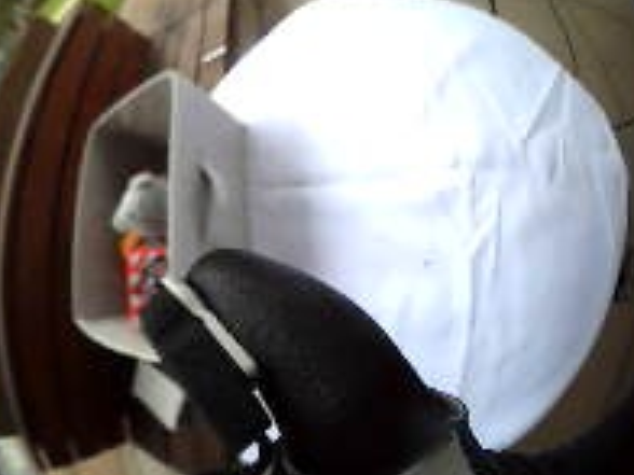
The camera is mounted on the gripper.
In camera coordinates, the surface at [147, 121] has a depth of 0.315 m.
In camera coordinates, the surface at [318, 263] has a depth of 0.314 m.
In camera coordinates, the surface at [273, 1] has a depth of 1.209 m.
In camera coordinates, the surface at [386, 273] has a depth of 0.286 m.
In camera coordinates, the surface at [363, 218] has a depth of 0.301 m.
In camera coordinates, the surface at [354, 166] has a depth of 0.311 m.
